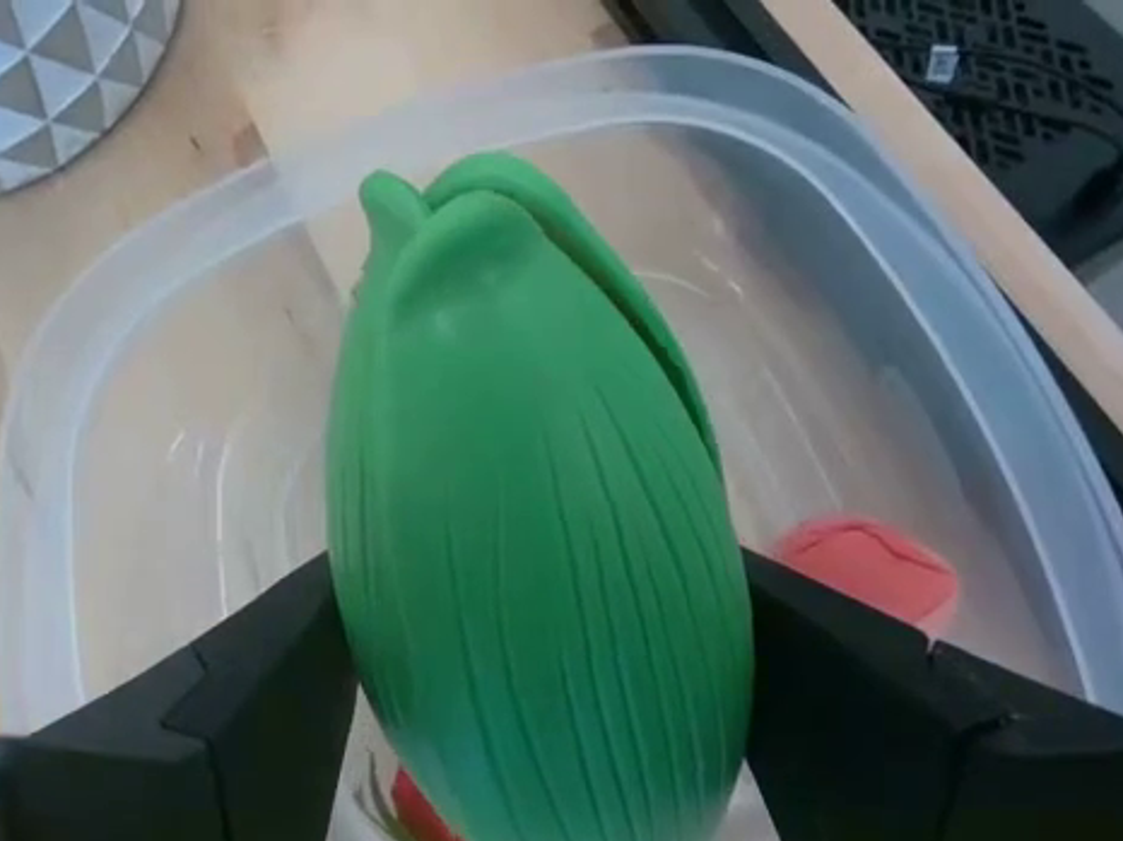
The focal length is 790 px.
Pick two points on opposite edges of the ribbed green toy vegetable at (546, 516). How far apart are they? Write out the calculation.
Actual size ≈ 4.2 cm
Edges: (330, 556), (721, 484)
Apparent size = √((721 - 330)² + (556 - 484)²) = 398 px
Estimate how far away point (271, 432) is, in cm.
18.6
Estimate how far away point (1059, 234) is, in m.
0.426
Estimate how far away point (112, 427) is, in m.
0.196
